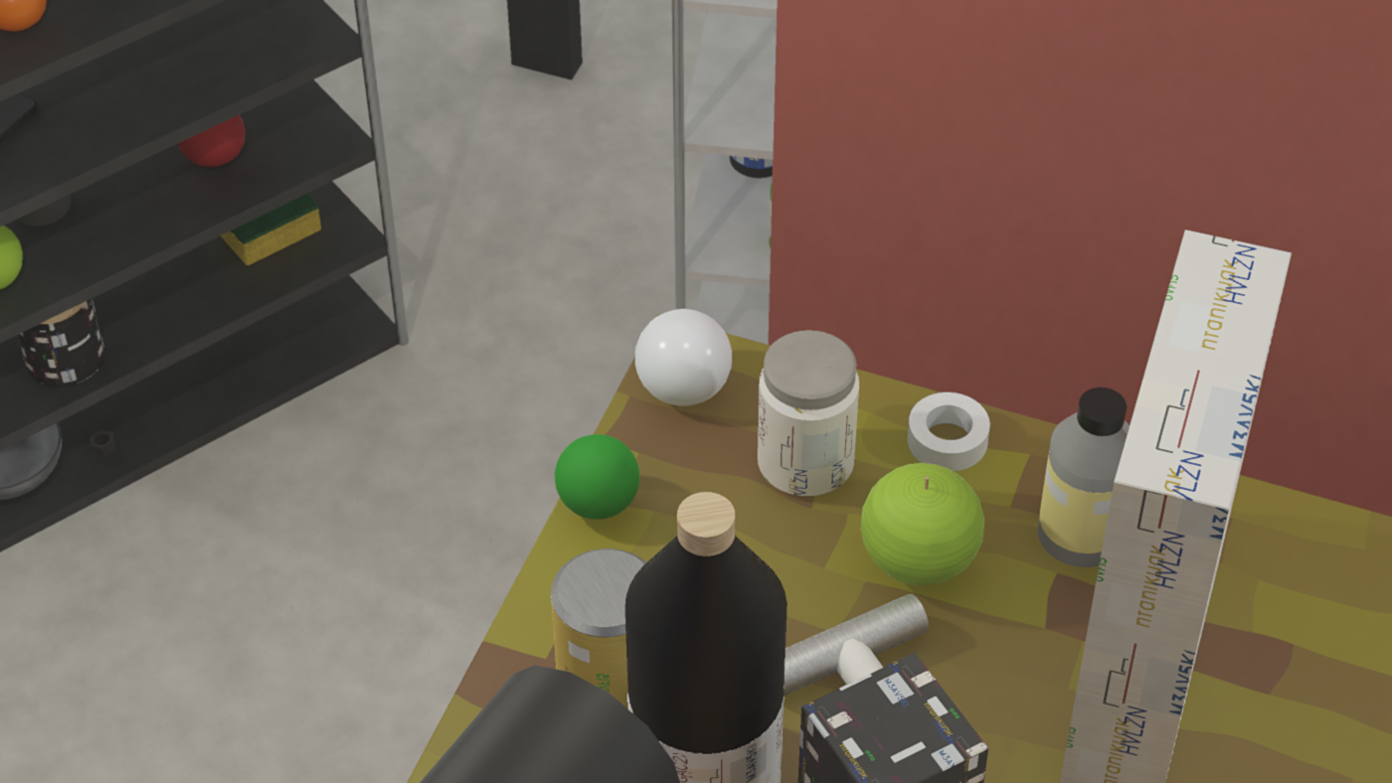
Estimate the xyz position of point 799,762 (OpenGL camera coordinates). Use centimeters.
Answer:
(5.7, -20.2, -144.7)

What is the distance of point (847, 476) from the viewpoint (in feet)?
5.868

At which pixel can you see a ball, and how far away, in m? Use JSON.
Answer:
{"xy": [683, 357], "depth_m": 1.794}

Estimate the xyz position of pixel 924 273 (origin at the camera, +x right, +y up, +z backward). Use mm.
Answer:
(187, 97, -2181)

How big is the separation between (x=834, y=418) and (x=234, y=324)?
4.401 ft

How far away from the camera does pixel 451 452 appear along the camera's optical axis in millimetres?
3012

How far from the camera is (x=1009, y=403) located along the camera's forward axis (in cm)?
225.7

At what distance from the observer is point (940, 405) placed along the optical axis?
5.959 feet

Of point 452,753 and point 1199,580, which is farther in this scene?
point 1199,580

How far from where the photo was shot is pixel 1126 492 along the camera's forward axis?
4.661ft

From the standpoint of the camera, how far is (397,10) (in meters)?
3.524

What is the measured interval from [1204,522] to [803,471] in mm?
397

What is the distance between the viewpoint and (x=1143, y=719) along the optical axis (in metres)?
1.562

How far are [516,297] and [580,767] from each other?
202.2 centimetres

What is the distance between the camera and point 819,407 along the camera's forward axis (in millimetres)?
1718

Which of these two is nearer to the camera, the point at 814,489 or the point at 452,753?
the point at 452,753

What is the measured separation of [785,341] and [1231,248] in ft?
1.081
